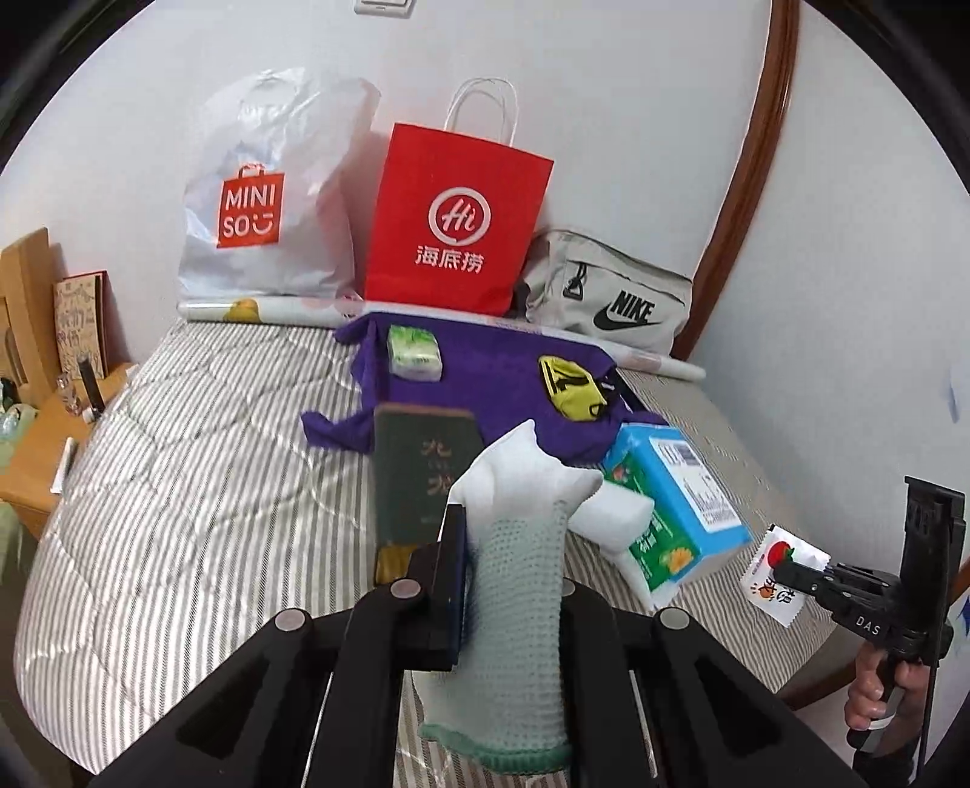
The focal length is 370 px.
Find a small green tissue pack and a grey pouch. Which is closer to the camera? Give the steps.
Small green tissue pack: at (414, 352), depth: about 40.0 cm
Grey pouch: at (607, 303), depth: about 55.5 cm
Comparison: 40.0 < 55.5
Closer to the camera: small green tissue pack
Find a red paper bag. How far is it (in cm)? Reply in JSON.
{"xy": [455, 219], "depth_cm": 45.4}
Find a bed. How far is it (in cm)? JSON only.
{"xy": [182, 516], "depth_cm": 20.5}
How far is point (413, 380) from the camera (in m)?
0.395
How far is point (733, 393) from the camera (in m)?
0.687
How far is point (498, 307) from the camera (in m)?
0.562
